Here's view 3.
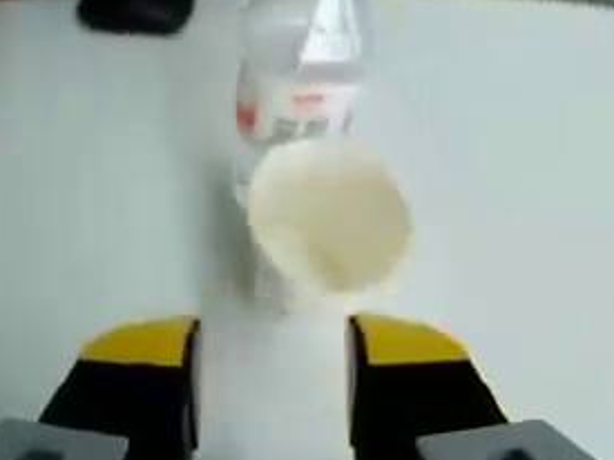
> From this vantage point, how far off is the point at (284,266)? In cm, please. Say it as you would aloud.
Seventeen centimetres.
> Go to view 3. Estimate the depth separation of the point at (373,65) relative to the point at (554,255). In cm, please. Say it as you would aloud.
Seven centimetres.
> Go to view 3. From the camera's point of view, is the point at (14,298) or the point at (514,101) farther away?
The point at (514,101).
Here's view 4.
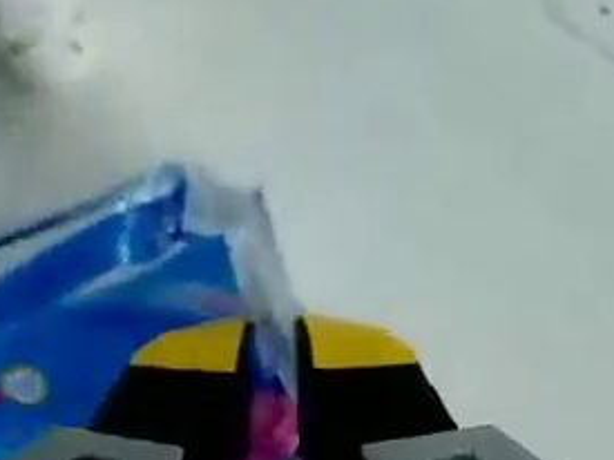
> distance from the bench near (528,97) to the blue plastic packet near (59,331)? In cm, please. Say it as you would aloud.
Twenty-two centimetres.
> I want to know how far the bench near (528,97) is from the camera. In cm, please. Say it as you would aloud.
Twenty-one centimetres.
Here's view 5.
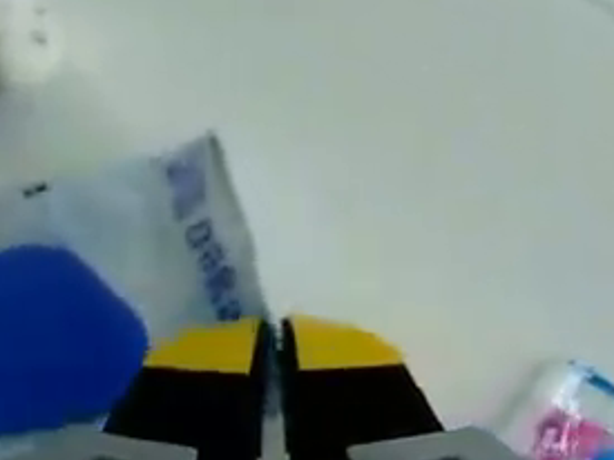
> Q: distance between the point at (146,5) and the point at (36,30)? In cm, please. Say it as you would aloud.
Seven centimetres.
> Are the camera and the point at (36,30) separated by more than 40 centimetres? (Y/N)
N.
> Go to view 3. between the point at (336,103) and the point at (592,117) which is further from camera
The point at (592,117).
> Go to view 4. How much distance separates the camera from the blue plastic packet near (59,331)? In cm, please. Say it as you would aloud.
Thirteen centimetres.
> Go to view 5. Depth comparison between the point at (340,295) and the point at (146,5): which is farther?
The point at (146,5).
